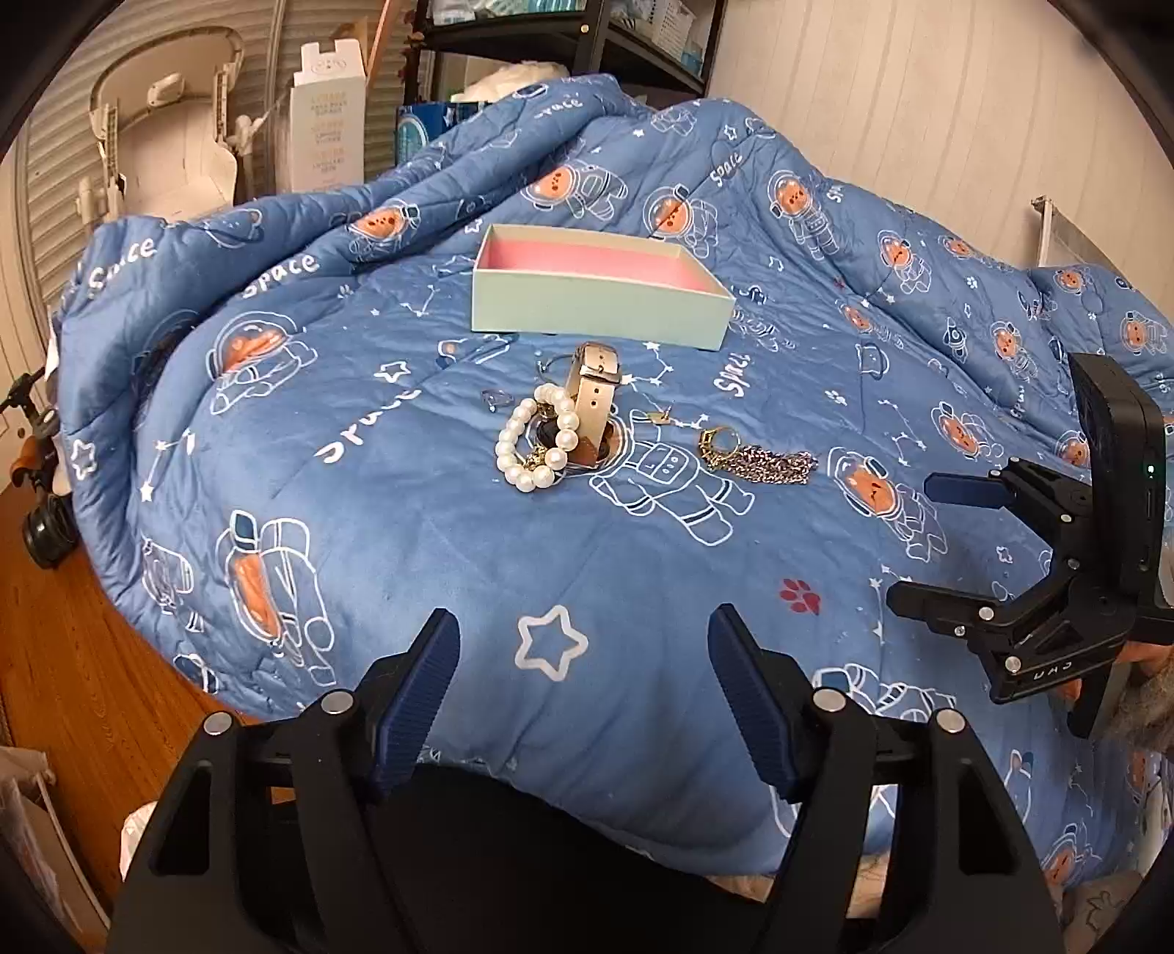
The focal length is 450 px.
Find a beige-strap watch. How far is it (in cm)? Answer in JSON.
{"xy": [593, 379], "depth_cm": 19.9}
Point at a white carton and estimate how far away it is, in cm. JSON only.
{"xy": [323, 164], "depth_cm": 43.2}
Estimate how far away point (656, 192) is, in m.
0.437
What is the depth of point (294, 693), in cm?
20.3
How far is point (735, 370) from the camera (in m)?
0.327
